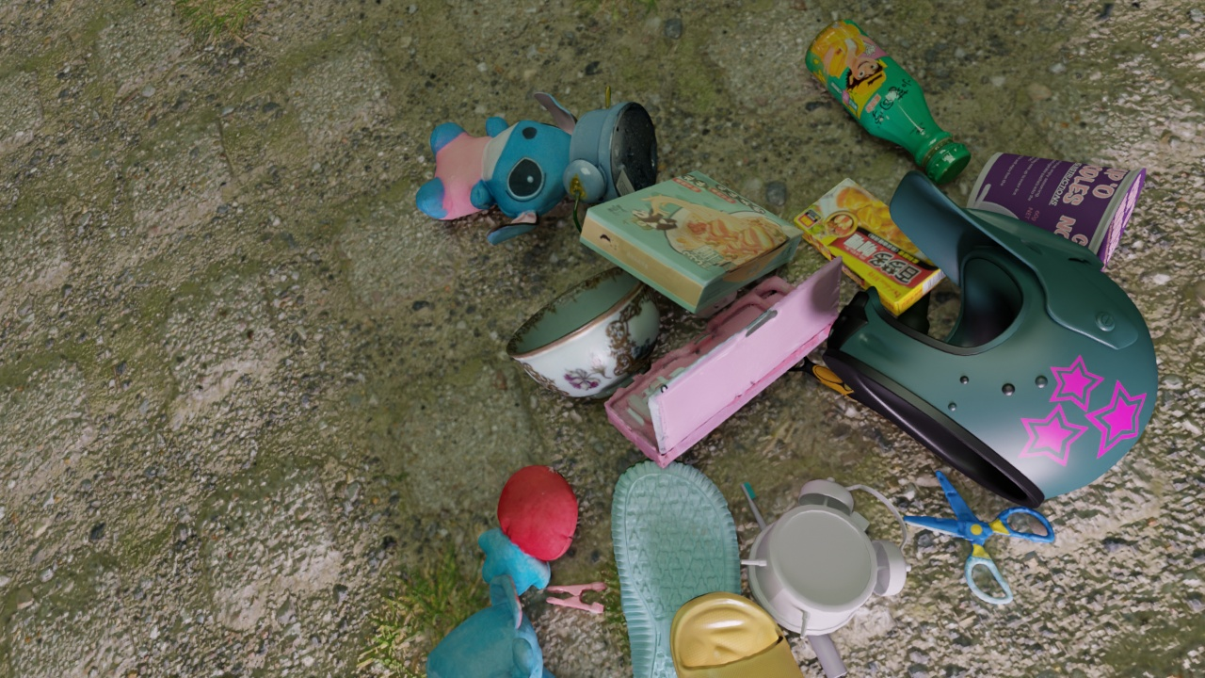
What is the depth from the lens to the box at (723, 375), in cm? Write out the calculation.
Opposite edges: (622, 435), (842, 268)
True span across the line of sight ≈ 25.5 cm
Apparent span = √((842 - 622)² + (435 - 268)²) = 276 px
Focal length ≈ 860 px
Distance = focal length · true span / apparent span = 860 · 25.5 / 276 = 79.5 cm
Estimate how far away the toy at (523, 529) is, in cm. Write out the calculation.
Opposite edges: (543, 465), (487, 583)
True span across the line of sight ≈ 12.7 cm
Apparent span = √((543 - 487)² + (583 - 465)²) = 131 px
Distance = focal length · true span / apparent span = 860 · 12.7 / 131 = 83.4 cm
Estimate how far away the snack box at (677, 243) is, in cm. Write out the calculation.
Opposite edges: (580, 240), (801, 234)
True span across the line of sight ≈ 22.0 cm
Apparent span = √((801 - 580)² + (240 - 234)²) = 221 px
Distance = focal length · true span / apparent span = 860 · 22.0 / 221 = 85.6 cm
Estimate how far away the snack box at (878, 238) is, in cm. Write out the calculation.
Opposite edges: (818, 199), (930, 291)
True span across the line of sight ≈ 14.6 cm
Apparent span = √((930 - 818)² + (291 - 199)²) = 145 px
Distance = focal length · true span / apparent span = 860 · 14.6 / 145 = 86.6 cm
